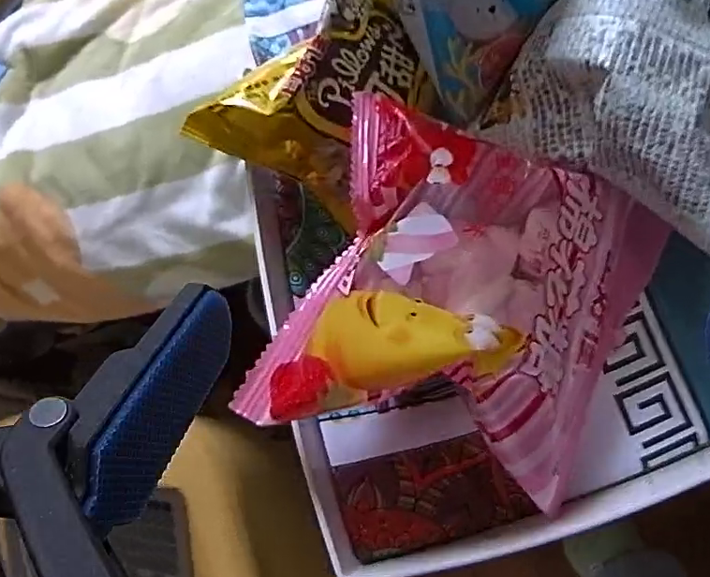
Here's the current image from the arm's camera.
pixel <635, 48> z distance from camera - 141mm.
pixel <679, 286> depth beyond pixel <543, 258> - 33mm.
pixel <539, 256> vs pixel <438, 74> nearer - Pixel <539, 256>.
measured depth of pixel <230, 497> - 636mm.
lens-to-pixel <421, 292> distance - 158mm.
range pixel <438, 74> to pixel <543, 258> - 82mm.
